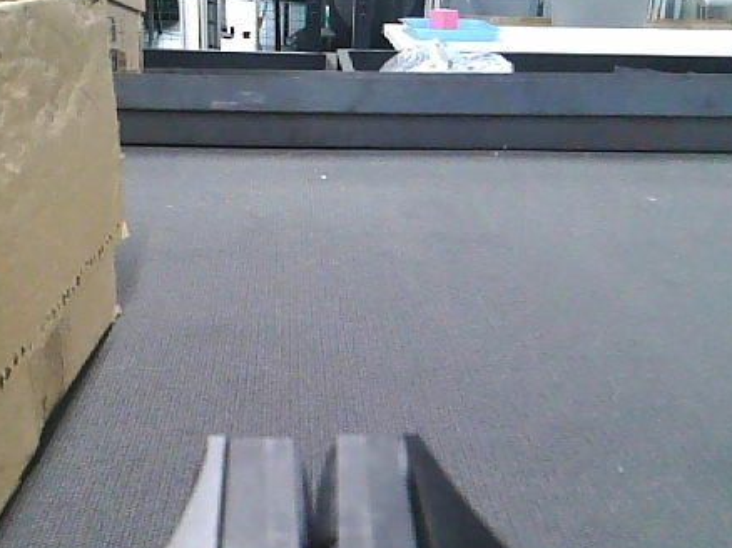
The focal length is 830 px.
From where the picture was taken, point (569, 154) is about 91 centimetres away.
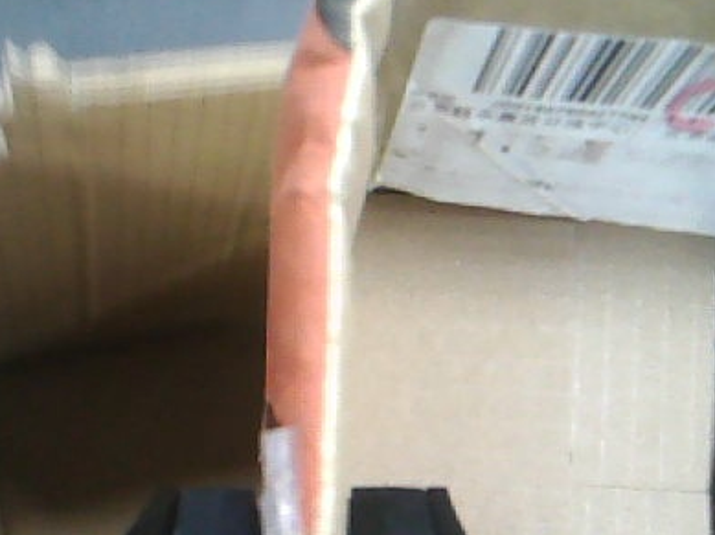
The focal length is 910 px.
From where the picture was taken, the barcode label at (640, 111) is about 16 centimetres away.
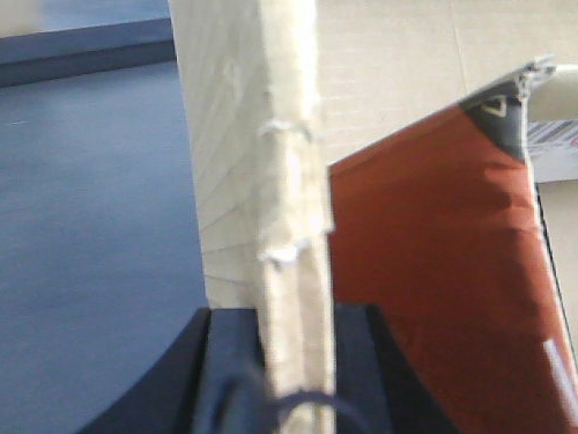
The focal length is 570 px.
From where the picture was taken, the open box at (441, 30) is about 31 centimetres away.
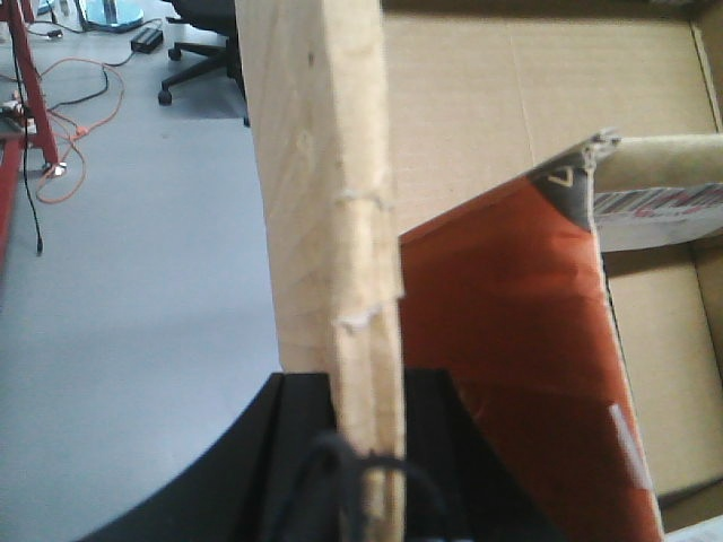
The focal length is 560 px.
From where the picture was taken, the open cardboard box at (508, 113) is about 31 centimetres away.
